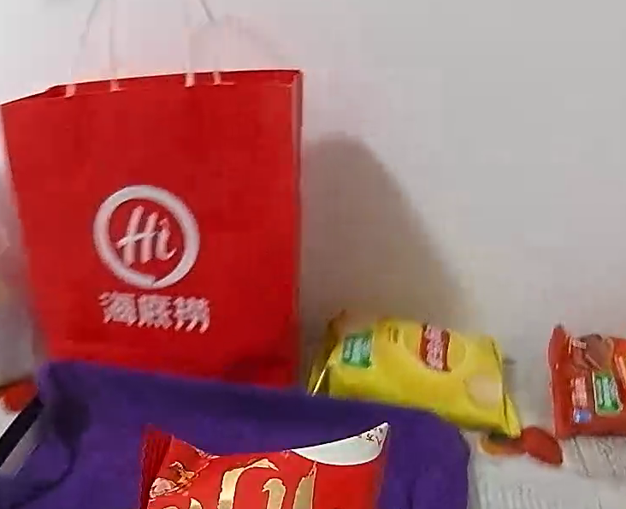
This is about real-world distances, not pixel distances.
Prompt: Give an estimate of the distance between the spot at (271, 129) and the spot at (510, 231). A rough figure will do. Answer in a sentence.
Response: The spot at (510, 231) lies at a distance from the spot at (271, 129) of about 283 millimetres.

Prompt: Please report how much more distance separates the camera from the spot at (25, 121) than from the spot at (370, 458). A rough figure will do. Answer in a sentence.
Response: Depth-wise, the spot at (25, 121) exceeds the spot at (370, 458) by 255 millimetres.

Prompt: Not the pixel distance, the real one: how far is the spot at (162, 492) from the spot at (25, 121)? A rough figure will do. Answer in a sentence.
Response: The distance from the spot at (162, 492) to the spot at (25, 121) is 349 millimetres.

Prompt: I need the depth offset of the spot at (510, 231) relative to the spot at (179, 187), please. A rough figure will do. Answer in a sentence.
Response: With the spot at (179, 187) set to zero depth, the spot at (510, 231) sits at 139 millimetres.

